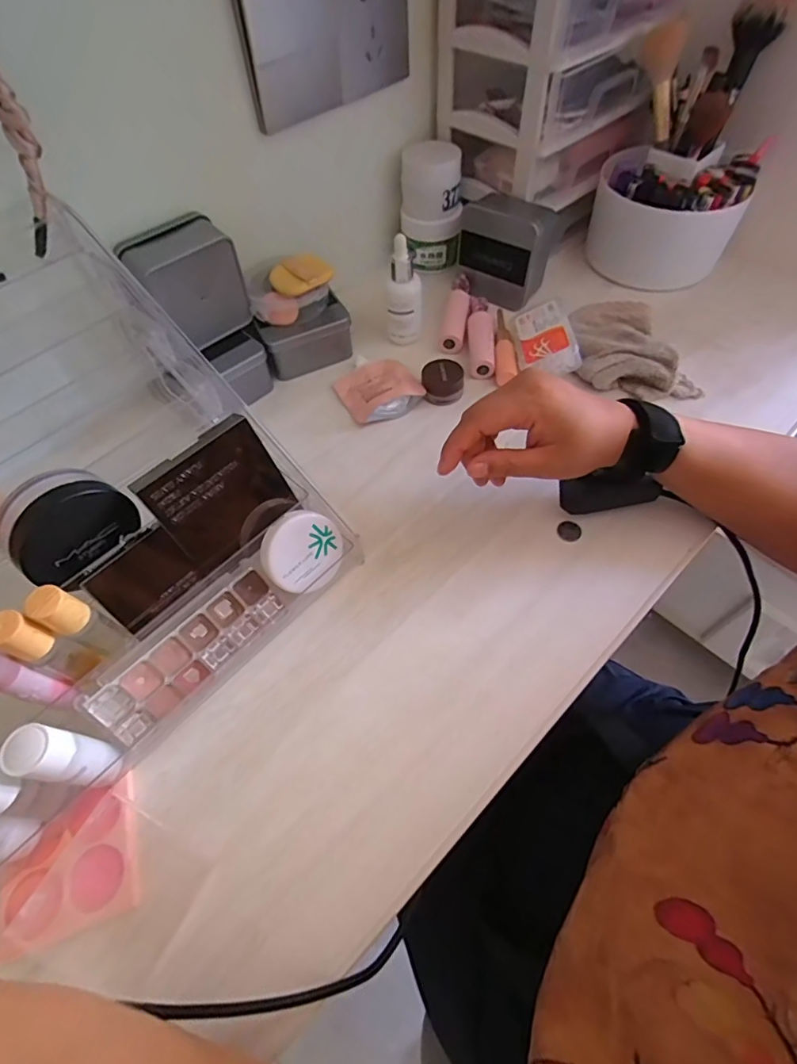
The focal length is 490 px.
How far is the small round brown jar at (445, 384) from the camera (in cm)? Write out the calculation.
Edge pixels: (443, 358), (443, 405)
Actual span ≈ 4.5 cm
Span in pixels = 405 - 358 = 47 px
Depth = focal length · actual span / span in pixels = 490 · 4.5 / 47 = 46.9 cm
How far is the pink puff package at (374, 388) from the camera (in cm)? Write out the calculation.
Edge pixels: (349, 415), (411, 372)
Actual span ≈ 7.2 cm
Span in pixels = √((411 - 349)² + (415 - 372)²) = 75 px
Depth = focal length · actual span / span in pixels = 490 · 7.2 / 75 = 47.0 cm
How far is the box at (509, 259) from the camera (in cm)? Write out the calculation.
Edge pixels: (521, 199), (486, 300)
Actual span ≈ 11.3 cm
Span in pixels = √((521 - 486)² + (300 - 199)²) = 107 px
Depth = focal length · actual span / span in pixels = 490 · 11.3 / 107 = 51.7 cm
